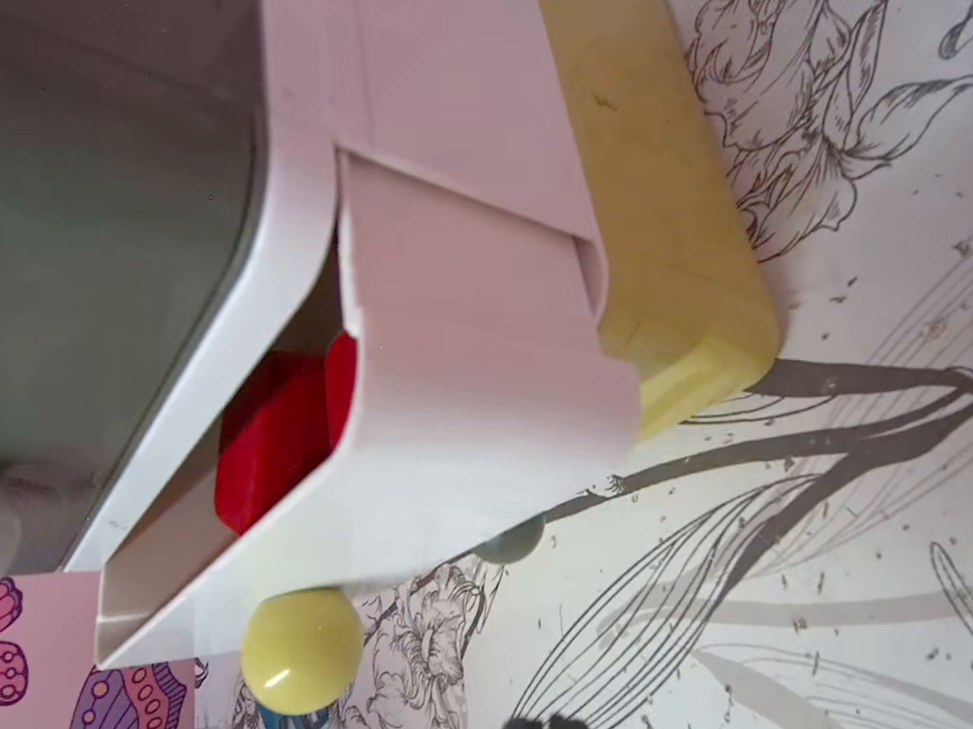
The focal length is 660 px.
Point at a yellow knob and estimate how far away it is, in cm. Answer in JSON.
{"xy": [304, 639], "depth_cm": 15.6}
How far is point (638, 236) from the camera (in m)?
0.153
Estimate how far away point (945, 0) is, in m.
0.166
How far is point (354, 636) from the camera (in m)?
0.165
